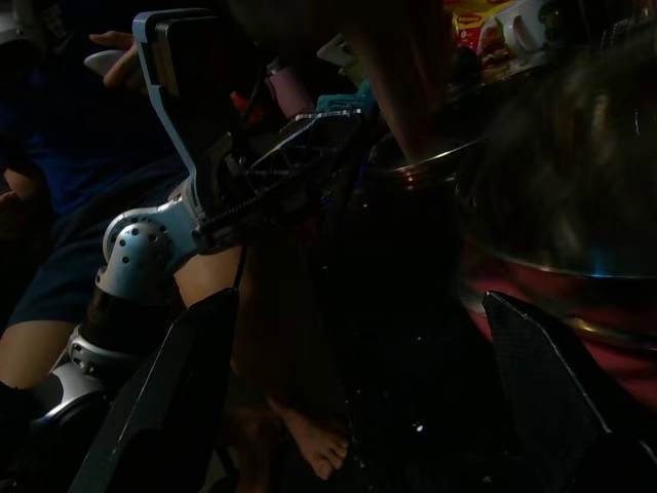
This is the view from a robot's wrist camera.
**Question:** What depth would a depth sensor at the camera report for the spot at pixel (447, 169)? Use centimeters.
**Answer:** Approx. 41.3 centimetres

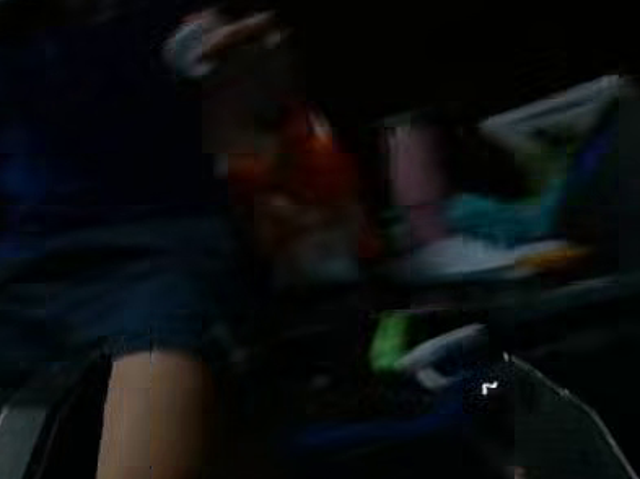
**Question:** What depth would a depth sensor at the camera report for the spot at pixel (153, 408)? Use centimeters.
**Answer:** Approx. 52.0 centimetres

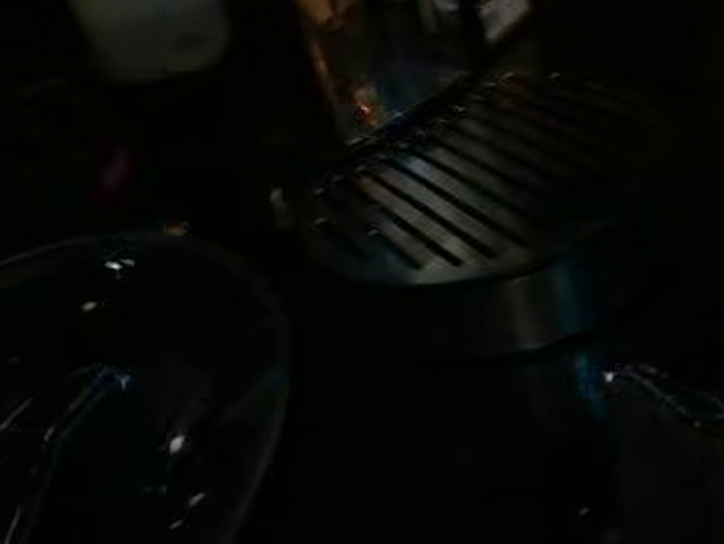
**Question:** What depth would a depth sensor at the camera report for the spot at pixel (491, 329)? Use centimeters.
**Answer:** Approx. 25.0 centimetres

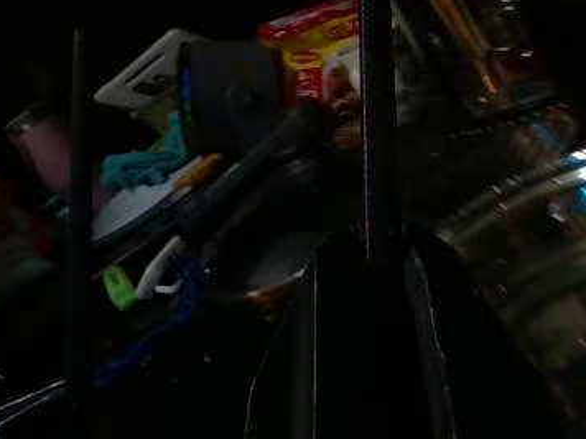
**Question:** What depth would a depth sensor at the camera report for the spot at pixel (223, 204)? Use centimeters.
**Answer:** Approx. 68.5 centimetres

